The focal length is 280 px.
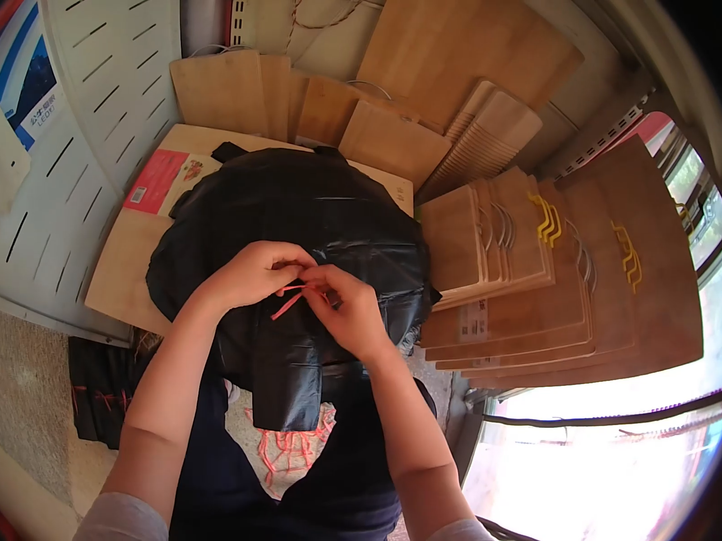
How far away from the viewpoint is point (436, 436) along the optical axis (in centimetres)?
30.4

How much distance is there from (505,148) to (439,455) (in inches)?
28.05

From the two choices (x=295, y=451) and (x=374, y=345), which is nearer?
(x=374, y=345)

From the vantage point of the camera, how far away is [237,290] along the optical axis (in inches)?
10.62

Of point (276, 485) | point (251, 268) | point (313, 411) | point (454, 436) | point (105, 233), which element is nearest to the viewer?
point (251, 268)

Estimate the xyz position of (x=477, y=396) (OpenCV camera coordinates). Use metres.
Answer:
(0.481, 0.501, 0.968)

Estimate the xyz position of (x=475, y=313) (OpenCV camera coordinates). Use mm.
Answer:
(296, 110, 666)

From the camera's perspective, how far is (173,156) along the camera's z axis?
0.51 m

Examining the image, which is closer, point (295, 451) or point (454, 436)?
point (295, 451)

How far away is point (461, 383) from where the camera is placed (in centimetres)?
96.7

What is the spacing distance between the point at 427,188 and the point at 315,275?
0.61 meters

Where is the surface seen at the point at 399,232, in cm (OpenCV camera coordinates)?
(7.1, -7.0, 50.3)

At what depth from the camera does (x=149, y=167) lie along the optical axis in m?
0.48

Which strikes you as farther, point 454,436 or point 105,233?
point 454,436

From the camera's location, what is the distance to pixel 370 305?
0.32 metres

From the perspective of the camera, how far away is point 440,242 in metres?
0.62

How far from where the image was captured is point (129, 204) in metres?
0.43

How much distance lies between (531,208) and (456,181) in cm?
26.6

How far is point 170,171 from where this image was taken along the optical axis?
497 mm

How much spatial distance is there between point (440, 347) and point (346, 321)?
513mm

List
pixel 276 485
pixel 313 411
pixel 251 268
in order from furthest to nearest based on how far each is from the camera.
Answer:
pixel 276 485 > pixel 313 411 > pixel 251 268

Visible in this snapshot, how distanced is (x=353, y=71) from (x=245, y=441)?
3.554 ft

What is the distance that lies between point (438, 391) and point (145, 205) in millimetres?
1073
